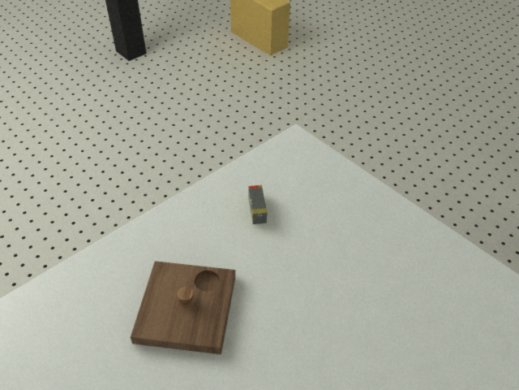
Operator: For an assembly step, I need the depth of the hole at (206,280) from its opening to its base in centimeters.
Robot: 0.8 centimeters.
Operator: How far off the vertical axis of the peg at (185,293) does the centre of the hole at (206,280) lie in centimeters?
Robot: 3.5 centimeters.
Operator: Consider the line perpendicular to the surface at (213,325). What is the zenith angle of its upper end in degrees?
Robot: 0°.
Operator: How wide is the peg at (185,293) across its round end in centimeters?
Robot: 1.8 centimeters.
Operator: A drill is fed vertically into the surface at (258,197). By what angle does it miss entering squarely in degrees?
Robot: 0°.
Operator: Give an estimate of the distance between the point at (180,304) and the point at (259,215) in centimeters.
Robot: 16.2 centimeters.
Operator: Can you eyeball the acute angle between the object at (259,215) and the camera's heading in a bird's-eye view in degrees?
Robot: 8°.
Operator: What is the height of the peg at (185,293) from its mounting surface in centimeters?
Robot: 1.5 centimeters.
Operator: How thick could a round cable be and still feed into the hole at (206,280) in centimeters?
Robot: 3.0 centimeters.
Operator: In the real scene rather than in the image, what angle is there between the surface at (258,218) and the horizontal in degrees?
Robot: 89°.
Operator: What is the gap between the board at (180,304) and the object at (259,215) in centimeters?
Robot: 8.5 centimeters.
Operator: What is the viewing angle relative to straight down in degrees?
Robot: 43°.
